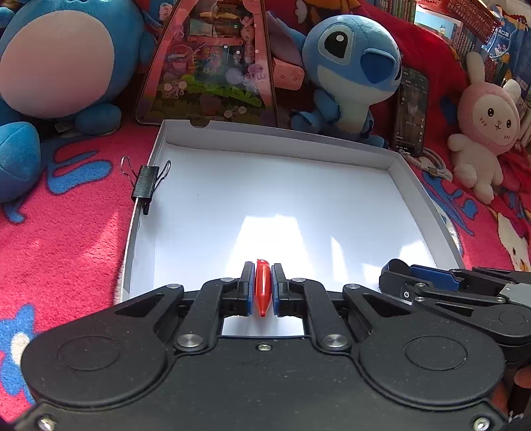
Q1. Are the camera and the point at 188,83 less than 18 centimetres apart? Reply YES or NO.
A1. NO.

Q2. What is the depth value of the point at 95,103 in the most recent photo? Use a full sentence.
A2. From where the picture was taken, the point at 95,103 in the most recent photo is about 21.7 centimetres away.

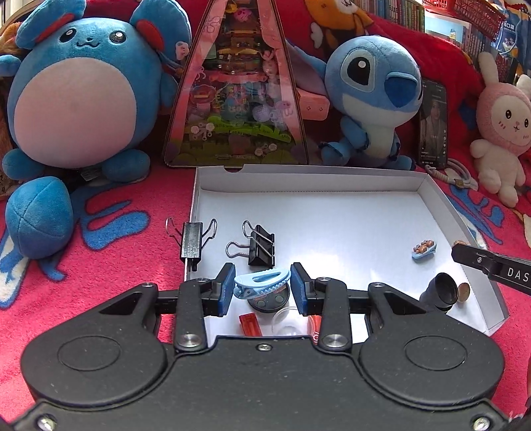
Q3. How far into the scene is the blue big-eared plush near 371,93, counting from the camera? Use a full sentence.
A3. The blue big-eared plush near 371,93 sits 24.1 centimetres from the camera.

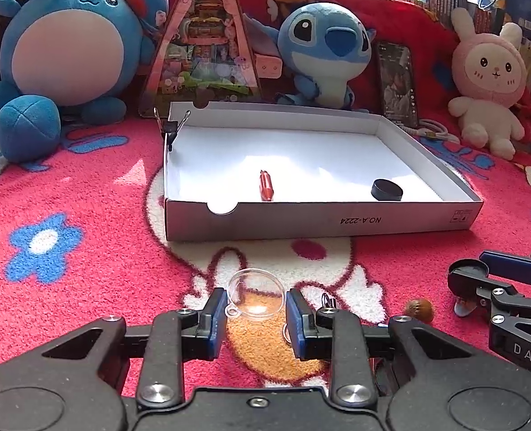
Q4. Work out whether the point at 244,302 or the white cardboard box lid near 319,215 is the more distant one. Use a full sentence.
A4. Looking at the point at 244,302 and the white cardboard box lid near 319,215, the one further back is the white cardboard box lid near 319,215.

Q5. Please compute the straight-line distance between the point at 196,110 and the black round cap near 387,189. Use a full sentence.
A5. The distance of the point at 196,110 from the black round cap near 387,189 is about 24.6 centimetres.

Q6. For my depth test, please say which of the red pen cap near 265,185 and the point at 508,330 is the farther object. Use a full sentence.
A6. Of the red pen cap near 265,185 and the point at 508,330, the one with the larger depth is the red pen cap near 265,185.

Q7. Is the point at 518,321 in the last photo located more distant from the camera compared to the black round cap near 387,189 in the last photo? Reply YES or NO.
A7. NO.

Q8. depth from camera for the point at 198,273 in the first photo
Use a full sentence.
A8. The point at 198,273 in the first photo is at a depth of 16.5 centimetres.

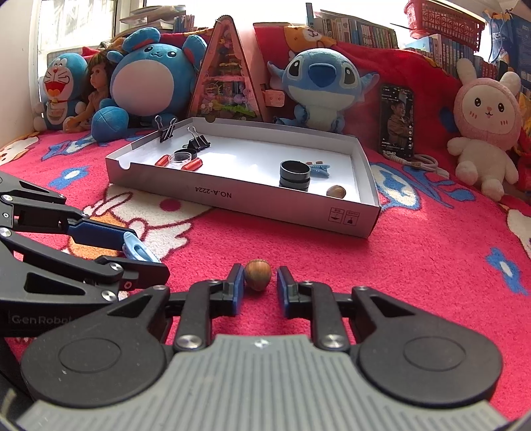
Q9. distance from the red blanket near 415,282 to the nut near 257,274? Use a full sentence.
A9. Taking depth into account, the red blanket near 415,282 and the nut near 257,274 are 12.8 centimetres apart.

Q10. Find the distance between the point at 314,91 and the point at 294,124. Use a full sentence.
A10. A straight line from the point at 314,91 to the point at 294,124 would be 7.3 centimetres long.

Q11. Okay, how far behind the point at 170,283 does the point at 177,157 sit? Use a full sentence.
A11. Depth-wise, the point at 177,157 exceeds the point at 170,283 by 16.1 centimetres.

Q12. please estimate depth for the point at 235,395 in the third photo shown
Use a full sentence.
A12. The estimated depth of the point at 235,395 in the third photo shown from the camera is 6.0 centimetres.

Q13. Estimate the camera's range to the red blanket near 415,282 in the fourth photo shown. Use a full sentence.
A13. The red blanket near 415,282 in the fourth photo shown is at a depth of 16.5 centimetres.

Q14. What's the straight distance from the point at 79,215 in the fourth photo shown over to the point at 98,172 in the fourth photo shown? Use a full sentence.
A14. Between the point at 79,215 in the fourth photo shown and the point at 98,172 in the fourth photo shown, the distance is 19.9 centimetres.

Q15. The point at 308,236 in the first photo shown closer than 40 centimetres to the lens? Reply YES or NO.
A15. YES.

